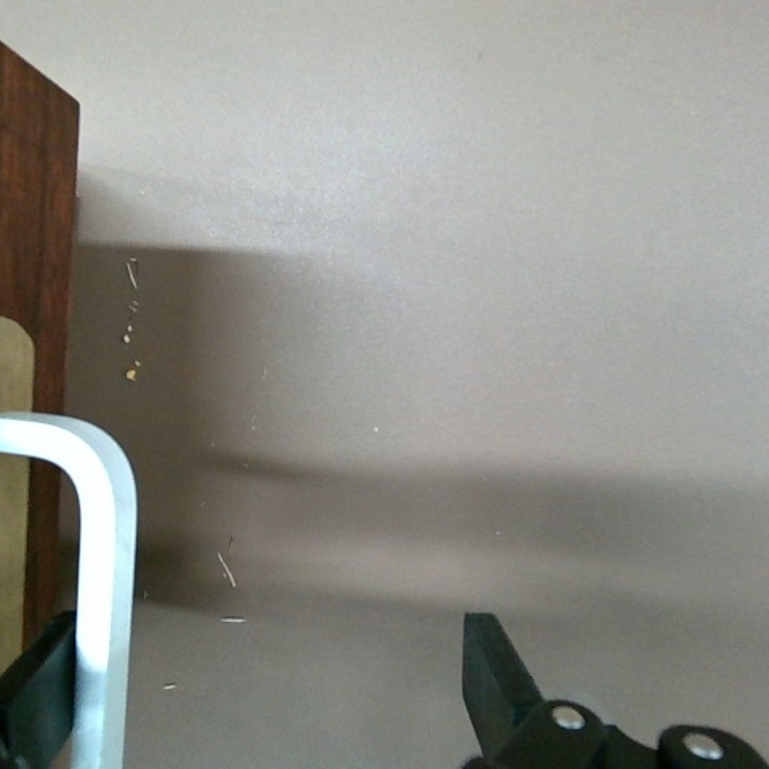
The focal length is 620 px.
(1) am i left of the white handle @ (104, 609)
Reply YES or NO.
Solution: NO
